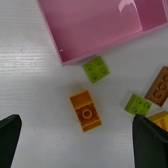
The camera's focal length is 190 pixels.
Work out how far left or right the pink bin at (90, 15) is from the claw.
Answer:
2.6 centimeters right.
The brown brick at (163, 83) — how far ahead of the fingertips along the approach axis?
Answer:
About 14.0 centimeters.
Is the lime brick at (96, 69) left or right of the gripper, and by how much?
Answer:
3.5 centimeters right.
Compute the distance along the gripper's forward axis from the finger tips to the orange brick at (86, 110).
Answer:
About 8.3 centimeters.
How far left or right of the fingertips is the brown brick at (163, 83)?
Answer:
15.0 centimeters right.
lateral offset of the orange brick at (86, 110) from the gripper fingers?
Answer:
2.0 centimeters right.
